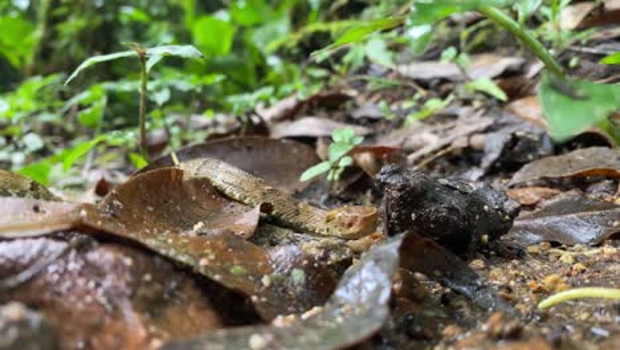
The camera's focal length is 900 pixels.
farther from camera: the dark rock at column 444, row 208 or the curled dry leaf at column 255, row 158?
curled dry leaf

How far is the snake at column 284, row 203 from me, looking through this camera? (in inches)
18.2

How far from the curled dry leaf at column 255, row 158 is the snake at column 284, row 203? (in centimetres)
11.8

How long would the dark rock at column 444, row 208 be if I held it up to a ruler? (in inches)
2.3

